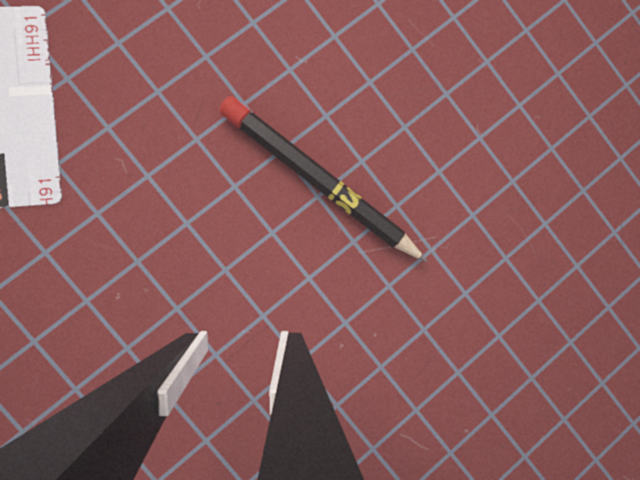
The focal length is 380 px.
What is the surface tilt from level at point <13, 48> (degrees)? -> 0°
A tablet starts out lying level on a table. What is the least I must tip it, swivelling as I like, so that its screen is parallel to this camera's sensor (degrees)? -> 6°
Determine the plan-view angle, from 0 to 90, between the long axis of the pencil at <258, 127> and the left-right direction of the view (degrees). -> 37°
